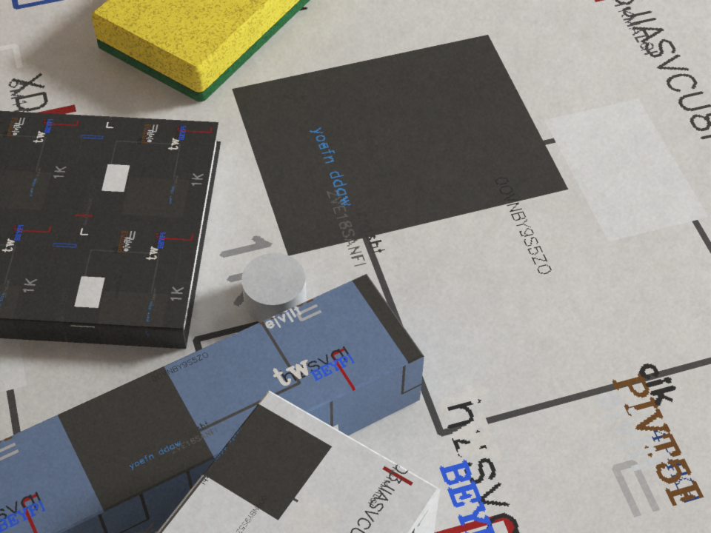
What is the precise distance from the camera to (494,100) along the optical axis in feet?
2.087

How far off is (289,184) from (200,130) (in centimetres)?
5.0

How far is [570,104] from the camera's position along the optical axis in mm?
635

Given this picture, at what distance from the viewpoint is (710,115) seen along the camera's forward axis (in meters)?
0.631

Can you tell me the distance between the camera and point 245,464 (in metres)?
0.432

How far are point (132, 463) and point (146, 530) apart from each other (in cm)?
3.4

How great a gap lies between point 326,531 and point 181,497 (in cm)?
9.0

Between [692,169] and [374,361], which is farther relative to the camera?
[692,169]

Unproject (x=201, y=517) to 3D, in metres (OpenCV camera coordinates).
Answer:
(-0.052, 0.085, 0.421)

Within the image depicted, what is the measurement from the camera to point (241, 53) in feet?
2.104

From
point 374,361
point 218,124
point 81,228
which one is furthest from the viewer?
point 218,124

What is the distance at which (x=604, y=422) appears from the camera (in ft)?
1.731

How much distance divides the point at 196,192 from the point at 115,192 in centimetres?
3.7

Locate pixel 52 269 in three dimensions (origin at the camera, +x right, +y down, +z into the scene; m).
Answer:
(-0.135, 0.001, 0.554)

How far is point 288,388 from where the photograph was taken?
494mm

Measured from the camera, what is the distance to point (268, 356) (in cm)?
50.2

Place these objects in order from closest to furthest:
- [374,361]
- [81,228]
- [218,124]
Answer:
1. [374,361]
2. [81,228]
3. [218,124]

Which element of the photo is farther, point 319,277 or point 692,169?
point 692,169

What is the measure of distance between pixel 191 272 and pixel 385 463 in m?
0.161

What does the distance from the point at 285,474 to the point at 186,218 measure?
17.8cm

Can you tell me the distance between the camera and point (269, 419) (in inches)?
17.43

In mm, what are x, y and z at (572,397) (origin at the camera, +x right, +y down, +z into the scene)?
(93, 56, 535)
